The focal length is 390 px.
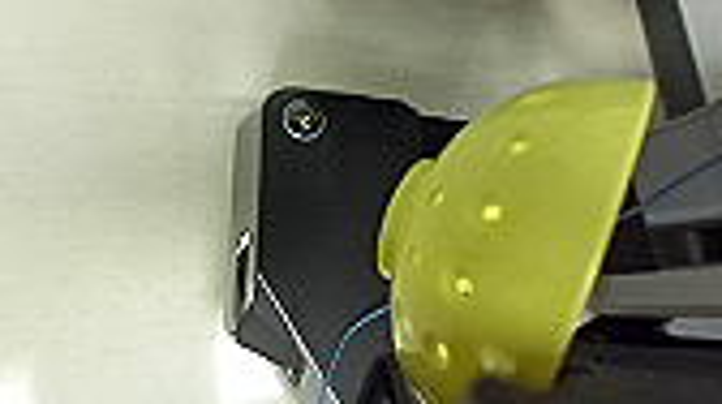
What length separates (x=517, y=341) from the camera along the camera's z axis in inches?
3.70

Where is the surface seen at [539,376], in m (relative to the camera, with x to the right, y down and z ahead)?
(0.043, 0.042, 0.094)

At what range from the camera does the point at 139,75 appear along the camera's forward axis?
747mm

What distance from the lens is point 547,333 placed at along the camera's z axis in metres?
0.090

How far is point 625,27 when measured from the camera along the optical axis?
1.290m

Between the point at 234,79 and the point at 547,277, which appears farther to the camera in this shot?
the point at 234,79

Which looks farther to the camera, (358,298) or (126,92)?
(126,92)

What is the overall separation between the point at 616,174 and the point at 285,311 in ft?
1.228

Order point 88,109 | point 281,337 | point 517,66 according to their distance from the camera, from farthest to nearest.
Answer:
point 517,66 → point 88,109 → point 281,337

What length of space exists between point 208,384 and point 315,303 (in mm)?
396

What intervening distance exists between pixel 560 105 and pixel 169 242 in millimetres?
731

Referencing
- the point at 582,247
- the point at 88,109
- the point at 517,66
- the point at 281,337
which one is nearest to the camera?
the point at 582,247

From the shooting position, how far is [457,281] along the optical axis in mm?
103

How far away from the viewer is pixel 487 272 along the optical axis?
3.85 inches

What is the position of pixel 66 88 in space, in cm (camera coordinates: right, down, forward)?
(-53.4, -20.8, 70.7)

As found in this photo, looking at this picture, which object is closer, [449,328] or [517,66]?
[449,328]

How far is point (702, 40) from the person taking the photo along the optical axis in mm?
1206

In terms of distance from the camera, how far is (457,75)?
100.9cm

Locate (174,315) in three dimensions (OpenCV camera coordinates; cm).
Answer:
(-32.9, 20.1, 68.6)

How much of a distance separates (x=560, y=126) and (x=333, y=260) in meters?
0.375

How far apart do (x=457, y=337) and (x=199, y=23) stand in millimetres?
884

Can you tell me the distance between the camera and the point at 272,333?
0.435m

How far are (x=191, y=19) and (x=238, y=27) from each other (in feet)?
0.304
